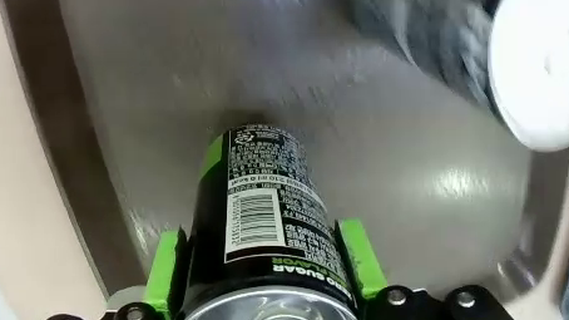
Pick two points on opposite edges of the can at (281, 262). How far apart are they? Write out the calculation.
True span ≈ 4.5 cm
Edge pixels: (191, 262), (342, 262)
Apparent span = 342 − 191 = 151 px
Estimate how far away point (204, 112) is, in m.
0.220
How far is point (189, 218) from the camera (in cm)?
24.4
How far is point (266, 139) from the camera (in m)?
0.190
